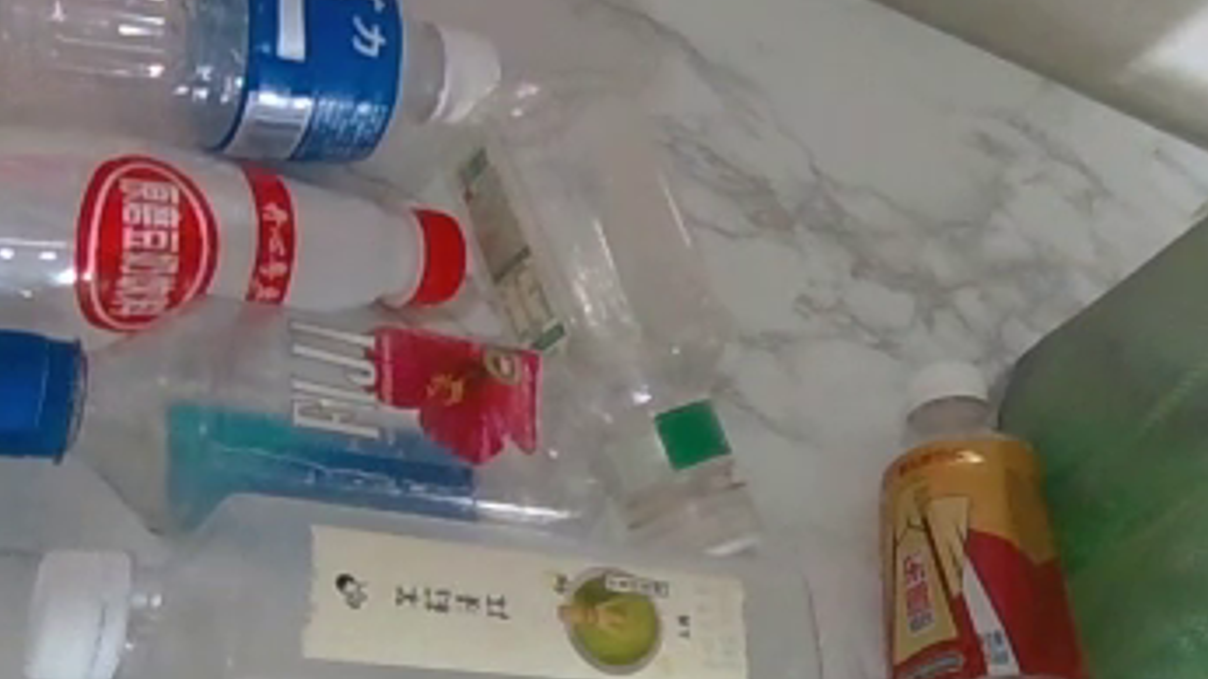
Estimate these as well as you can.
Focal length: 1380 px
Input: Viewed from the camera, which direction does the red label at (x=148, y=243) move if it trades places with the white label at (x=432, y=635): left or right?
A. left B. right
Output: B
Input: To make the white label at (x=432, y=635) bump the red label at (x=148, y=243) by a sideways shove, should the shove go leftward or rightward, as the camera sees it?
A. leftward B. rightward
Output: A
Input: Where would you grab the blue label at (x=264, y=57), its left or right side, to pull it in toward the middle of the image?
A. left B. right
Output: B
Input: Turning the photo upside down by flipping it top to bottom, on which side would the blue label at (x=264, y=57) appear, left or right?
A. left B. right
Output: A
